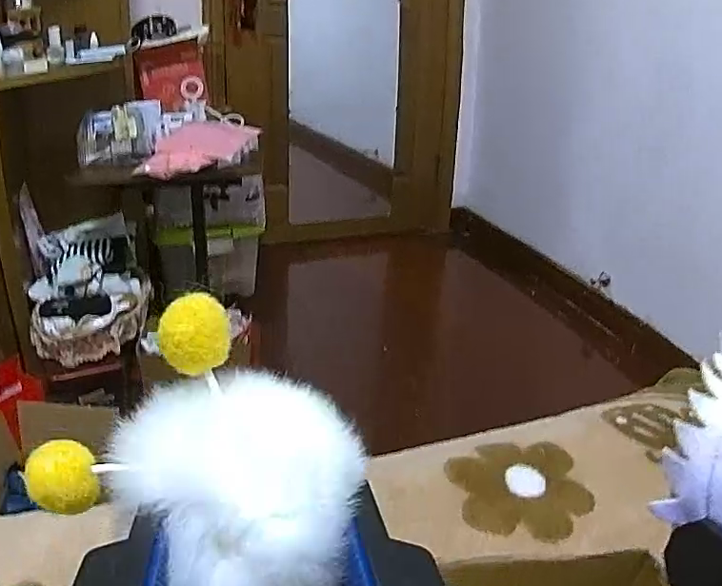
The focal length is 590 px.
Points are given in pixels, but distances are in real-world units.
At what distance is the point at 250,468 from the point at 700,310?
1.519 metres

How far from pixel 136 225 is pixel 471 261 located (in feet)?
3.848

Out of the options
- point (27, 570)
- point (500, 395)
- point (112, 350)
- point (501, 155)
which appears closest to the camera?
point (27, 570)

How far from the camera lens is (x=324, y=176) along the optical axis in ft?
6.624

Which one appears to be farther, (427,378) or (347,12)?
(347,12)

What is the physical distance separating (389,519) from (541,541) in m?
0.114

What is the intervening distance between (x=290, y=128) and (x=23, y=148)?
918mm

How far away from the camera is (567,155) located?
67.03 inches

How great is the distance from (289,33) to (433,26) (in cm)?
51.0

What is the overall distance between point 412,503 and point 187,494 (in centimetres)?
34.8

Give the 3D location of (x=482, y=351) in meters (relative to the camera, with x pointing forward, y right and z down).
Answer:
(1.540, 0.325, 0.150)

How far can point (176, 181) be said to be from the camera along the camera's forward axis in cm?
111.5

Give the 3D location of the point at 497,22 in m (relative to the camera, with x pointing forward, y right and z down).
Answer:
(1.851, 0.500, -0.933)

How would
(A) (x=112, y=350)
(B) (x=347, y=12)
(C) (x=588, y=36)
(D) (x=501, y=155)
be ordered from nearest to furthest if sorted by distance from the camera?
(A) (x=112, y=350) < (C) (x=588, y=36) < (B) (x=347, y=12) < (D) (x=501, y=155)

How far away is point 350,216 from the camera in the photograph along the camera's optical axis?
2.124 meters

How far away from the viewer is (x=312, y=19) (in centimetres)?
176.2

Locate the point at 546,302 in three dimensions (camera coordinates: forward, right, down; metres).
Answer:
(1.819, 0.594, 0.023)

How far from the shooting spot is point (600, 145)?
5.141 ft

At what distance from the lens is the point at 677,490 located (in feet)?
0.398

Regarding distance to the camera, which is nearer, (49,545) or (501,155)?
(49,545)

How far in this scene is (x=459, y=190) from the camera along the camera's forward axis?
223.8cm

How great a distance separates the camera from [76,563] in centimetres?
33.2

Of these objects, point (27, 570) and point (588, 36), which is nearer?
point (27, 570)
